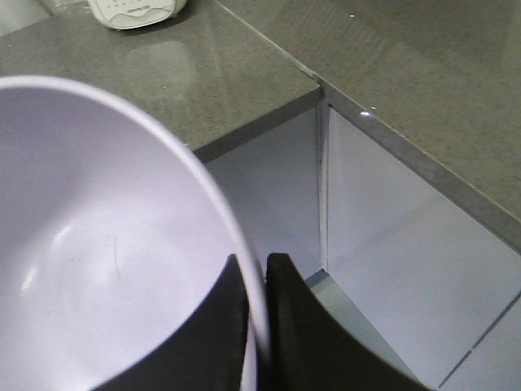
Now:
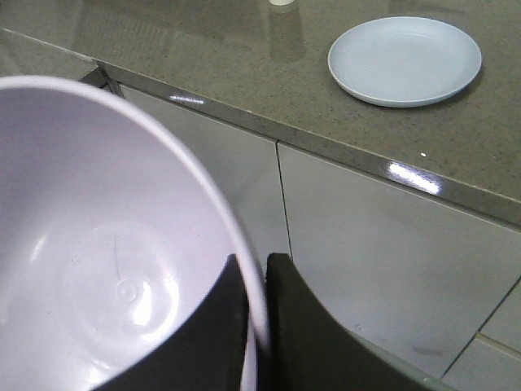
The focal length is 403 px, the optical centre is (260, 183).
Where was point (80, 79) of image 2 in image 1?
[297, 98]
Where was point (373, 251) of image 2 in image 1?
out of view
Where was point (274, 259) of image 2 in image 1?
on the gripper
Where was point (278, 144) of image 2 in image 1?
out of view
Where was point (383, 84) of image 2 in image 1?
out of view
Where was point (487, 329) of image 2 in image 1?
out of view
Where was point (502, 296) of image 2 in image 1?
out of view
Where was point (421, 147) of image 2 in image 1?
out of view
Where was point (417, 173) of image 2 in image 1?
out of view
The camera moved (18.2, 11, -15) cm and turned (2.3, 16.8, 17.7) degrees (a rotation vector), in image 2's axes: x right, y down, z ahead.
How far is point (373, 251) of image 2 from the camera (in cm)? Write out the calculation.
In image 1: out of view, so can't triangulate
Depth ≈ 69.1 cm
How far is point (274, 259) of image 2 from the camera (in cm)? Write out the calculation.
In image 1: it moves with the camera, so can't triangulate
Depth ≈ 11.2 cm
